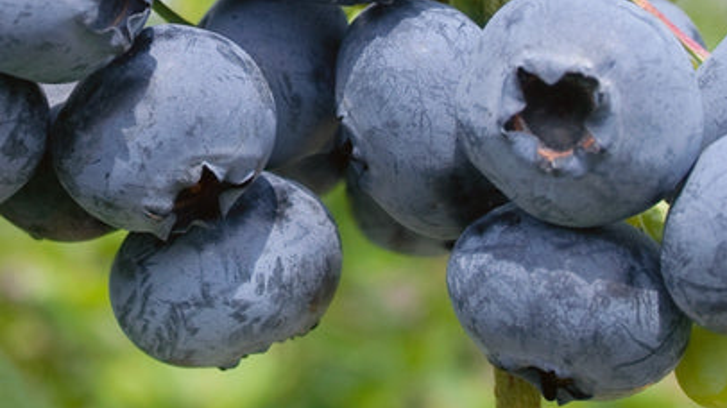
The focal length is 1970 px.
measured depth of pixel (325,238):
136 mm
depth at the blueberry near (581,106):
125 mm
distance from camera to pixel (564,172):
123 mm
